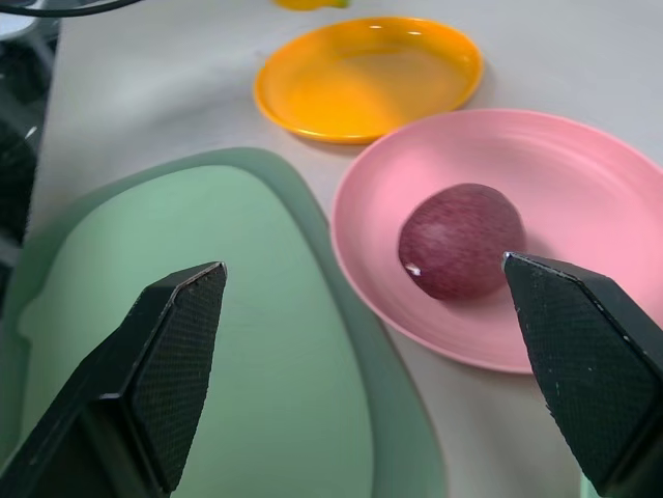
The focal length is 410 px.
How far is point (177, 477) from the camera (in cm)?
6.9
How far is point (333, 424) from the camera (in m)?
0.19
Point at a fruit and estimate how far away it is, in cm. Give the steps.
Location: (454, 241)
Edges: (406, 271), (519, 215)
Apparent span = sqrt((519 - 406)^2 + (271 - 215)^2) = 126 px
True span: about 6.4 cm
Depth = focal length * true span / apparent span = 410 * 6.4 / 126 = 20.8 cm
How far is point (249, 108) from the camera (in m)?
0.39
